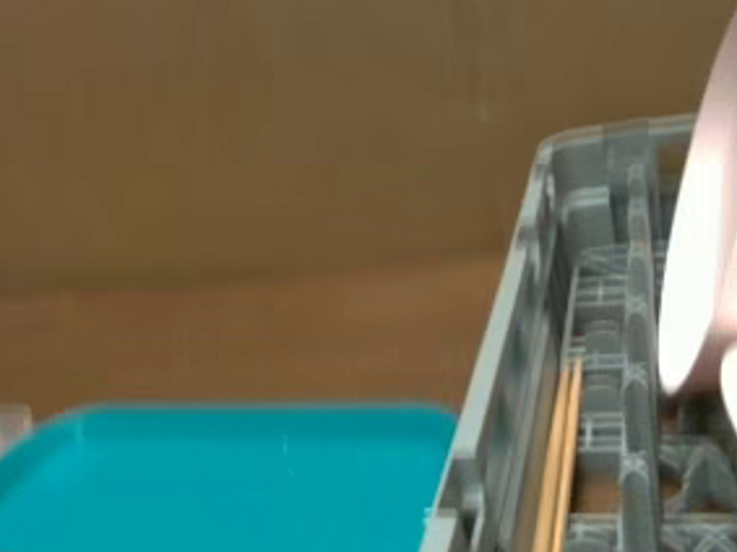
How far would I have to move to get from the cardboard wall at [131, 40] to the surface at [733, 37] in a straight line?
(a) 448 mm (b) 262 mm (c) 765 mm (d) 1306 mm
(a)
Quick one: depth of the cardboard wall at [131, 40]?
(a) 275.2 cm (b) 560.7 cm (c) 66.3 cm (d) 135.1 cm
(c)
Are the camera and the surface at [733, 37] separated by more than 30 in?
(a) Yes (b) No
(b)
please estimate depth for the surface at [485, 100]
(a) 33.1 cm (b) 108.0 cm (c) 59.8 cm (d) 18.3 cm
(c)
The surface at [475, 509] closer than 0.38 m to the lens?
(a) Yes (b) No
(a)
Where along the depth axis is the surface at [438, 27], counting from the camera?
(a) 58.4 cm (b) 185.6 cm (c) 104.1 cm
(a)
